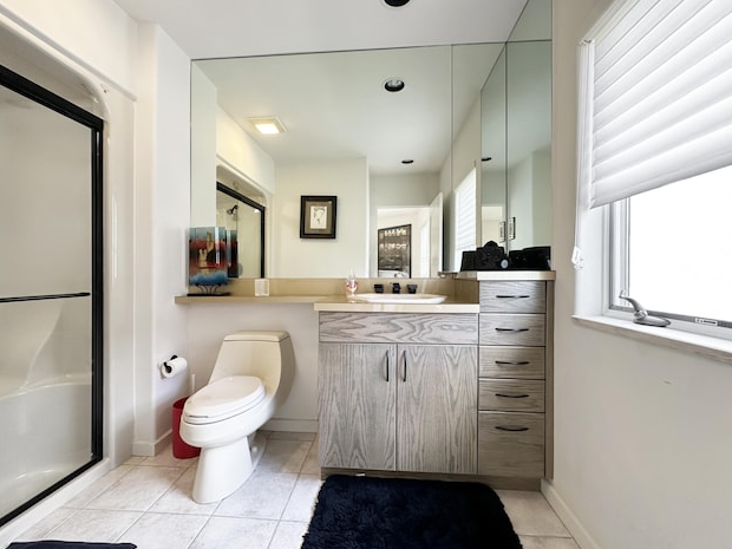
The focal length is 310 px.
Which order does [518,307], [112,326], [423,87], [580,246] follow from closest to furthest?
[580,246], [518,307], [112,326], [423,87]

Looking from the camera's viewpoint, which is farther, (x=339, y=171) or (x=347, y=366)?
(x=339, y=171)

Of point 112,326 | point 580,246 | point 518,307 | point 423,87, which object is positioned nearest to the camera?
point 580,246

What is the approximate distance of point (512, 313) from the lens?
1.48m

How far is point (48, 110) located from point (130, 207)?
0.55 m

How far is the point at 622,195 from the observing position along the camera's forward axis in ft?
3.42

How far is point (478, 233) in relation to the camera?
6.65ft

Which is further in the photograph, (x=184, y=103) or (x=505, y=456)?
(x=184, y=103)

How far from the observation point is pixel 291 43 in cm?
197

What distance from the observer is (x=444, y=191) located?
208cm

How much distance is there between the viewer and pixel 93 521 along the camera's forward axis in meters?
1.34

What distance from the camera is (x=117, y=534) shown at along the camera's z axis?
1273 millimetres

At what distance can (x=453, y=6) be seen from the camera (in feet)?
5.51

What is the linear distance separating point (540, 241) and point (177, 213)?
2186 mm

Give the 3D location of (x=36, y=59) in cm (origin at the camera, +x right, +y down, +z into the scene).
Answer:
(-153, -99, 143)

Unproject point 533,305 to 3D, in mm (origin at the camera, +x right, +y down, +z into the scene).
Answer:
(789, 144, 1470)

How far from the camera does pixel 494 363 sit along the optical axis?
58.6 inches

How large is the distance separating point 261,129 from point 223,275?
1068mm

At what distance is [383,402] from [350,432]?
0.23 metres

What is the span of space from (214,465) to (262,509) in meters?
0.31

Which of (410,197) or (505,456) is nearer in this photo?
(505,456)

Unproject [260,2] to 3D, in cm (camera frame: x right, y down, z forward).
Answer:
(-57, -146, 167)

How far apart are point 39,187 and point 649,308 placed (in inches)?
111
